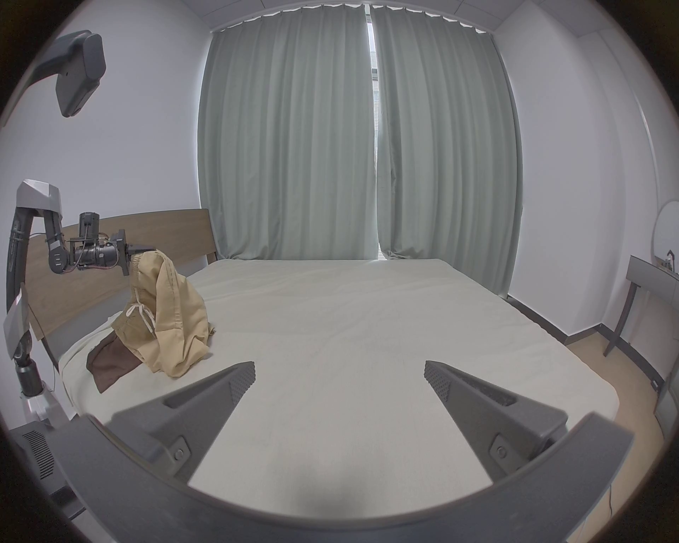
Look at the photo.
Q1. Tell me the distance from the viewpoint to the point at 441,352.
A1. 0.45 metres or so.

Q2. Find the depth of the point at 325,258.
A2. The point at 325,258 sits about 1.50 metres away.

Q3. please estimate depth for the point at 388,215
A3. 1.34 metres, roughly.

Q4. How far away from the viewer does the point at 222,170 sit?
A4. It's 1.24 metres away.

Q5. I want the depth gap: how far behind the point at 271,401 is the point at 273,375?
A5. The point at 273,375 is 0.07 metres farther back.

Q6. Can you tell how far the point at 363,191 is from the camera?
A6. It's roughly 1.30 metres from the lens.

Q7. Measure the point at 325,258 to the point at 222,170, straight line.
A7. ~1.15 metres

